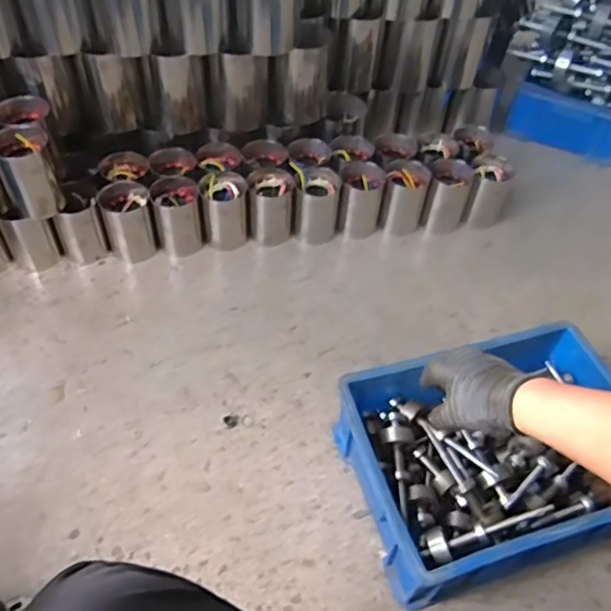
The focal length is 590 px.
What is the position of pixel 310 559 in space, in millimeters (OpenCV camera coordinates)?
(7, 351, 814)

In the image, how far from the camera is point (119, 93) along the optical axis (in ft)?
3.616

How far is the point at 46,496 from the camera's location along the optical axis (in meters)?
0.840

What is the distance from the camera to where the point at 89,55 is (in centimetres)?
104.3

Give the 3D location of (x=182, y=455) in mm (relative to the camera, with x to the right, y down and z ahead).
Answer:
(-186, 227, 895)

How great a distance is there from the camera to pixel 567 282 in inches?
45.35

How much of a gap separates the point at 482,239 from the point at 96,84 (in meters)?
0.832

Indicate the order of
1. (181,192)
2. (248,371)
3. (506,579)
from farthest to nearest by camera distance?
(181,192) → (248,371) → (506,579)

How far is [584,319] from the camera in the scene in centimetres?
108.5

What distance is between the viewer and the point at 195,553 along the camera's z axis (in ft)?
2.608

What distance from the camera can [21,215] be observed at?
1023mm

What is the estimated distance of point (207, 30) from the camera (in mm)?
1025

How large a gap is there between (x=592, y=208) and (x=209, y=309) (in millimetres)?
889

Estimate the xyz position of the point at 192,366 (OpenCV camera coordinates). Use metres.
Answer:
(-0.192, 0.103, 0.997)

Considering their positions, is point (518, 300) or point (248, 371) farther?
point (518, 300)

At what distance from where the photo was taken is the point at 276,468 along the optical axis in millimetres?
890

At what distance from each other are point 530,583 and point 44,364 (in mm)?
819

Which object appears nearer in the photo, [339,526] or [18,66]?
[339,526]

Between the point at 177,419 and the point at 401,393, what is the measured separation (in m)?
0.353

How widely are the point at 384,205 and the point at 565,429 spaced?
73.9 centimetres

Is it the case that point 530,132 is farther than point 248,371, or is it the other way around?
point 530,132

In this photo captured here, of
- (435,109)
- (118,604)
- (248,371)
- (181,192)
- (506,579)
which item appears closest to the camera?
(118,604)

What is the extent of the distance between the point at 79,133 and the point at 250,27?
1.289 feet
